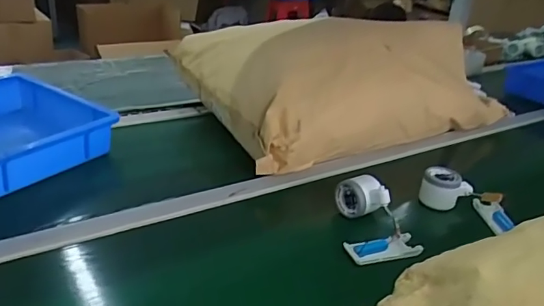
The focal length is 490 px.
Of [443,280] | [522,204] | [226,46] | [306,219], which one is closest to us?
[443,280]

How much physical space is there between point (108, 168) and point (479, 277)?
0.664m

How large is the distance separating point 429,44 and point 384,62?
0.142 metres

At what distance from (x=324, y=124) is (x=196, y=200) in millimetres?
244

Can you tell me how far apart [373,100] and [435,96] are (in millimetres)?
155

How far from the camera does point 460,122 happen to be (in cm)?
103.6

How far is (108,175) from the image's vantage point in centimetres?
89.8

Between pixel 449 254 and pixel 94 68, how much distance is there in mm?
1062

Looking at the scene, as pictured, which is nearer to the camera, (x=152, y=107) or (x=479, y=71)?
(x=152, y=107)

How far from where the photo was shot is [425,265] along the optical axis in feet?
1.600

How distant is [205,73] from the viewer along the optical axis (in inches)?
38.65

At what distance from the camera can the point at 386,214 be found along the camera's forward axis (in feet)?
2.374

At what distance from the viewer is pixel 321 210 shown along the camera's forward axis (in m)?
0.797

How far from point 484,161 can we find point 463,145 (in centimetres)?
41.9

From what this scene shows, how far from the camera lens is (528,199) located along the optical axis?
4.562 feet

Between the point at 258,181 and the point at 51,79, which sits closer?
the point at 258,181

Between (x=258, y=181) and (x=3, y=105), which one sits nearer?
(x=258, y=181)

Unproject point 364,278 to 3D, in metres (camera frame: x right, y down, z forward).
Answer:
(0.116, 0.156, 0.616)

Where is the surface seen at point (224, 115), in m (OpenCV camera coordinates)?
(-0.088, -0.069, 0.911)

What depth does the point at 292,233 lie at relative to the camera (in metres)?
0.806

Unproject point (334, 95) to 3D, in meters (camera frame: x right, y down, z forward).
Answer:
(0.106, -0.098, 0.842)

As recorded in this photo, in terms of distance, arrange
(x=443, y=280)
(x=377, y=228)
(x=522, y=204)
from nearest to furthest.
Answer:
(x=443, y=280), (x=377, y=228), (x=522, y=204)

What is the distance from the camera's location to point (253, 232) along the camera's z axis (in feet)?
2.746
